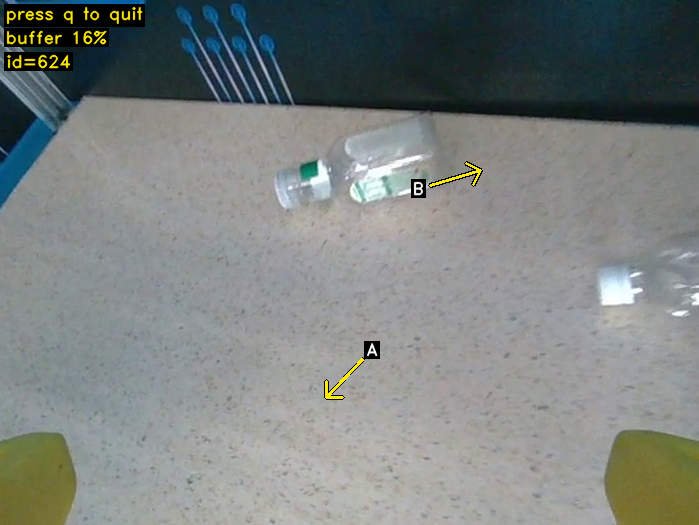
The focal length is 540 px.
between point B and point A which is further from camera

point B

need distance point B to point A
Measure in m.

around 0.259 metres

